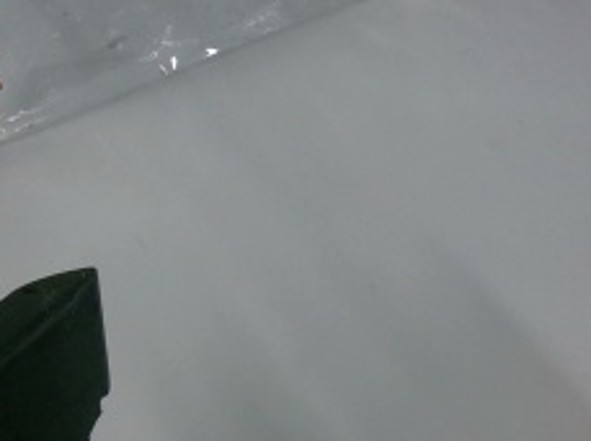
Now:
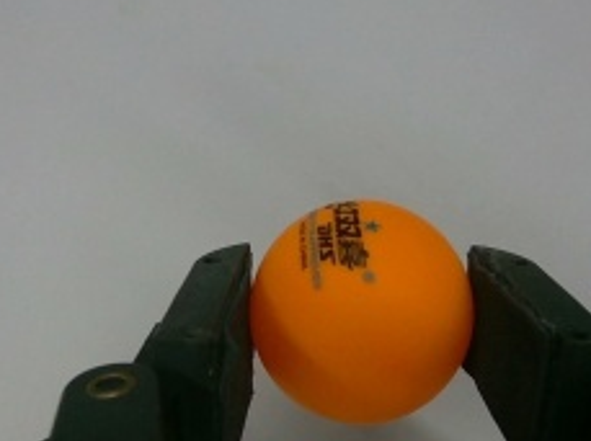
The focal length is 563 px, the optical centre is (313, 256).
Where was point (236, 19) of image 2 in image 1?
[579, 172]
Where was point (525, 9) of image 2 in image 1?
out of view
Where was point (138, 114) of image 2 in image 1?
[503, 228]
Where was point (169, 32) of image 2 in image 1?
[527, 170]
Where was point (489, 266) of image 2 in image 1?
on the gripper
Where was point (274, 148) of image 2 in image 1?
out of view
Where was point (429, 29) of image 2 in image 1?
out of view
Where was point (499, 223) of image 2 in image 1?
out of view
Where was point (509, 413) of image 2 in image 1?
on the gripper
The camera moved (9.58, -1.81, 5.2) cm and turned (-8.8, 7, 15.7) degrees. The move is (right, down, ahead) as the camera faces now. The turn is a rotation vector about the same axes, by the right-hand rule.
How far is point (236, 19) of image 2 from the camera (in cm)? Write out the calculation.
Match in image 1: (579, 172)
Lens distortion: small
Corrected for the turn = (579, 172) rotated by (8.8, -7, -15.7) degrees = (466, 27)
Shift in x = 466 − 236 = 230 px
Pixels from centre = 466 − 313 = 153 px
Depth = (focal length × move right − pixels from centre × move ahead) / shift = (563 × 9.58 − 153 × 5.2) / 230 = (5393.54 − 795.6) / 230 = 4597.94 / 230 = 20.0 cm
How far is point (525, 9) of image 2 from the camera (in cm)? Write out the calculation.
Match in image 1: out of view, so can't triangulate
Depth by eye ≈ 20.4 cm
